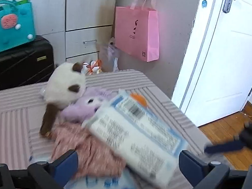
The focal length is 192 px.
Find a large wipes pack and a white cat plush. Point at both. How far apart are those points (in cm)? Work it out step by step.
Large wipes pack: at (136, 134), depth ≈ 25.7 cm
White cat plush: at (64, 88), depth ≈ 29.2 cm
Gap across the image ≈ 13.0 cm
Depth gap = 29.2 - 25.7 = 3.5 cm
Total distance = sqrt(gap across the image^2 + depth gap^2) = sqrt(13.0^2 + 3.5^2) = 13.5 cm
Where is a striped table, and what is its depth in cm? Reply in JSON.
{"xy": [8, 114], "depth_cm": 29.4}
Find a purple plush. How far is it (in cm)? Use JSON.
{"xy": [85, 105], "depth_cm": 28.4}
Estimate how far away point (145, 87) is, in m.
0.421
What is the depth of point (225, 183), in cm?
8.4
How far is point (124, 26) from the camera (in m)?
0.989
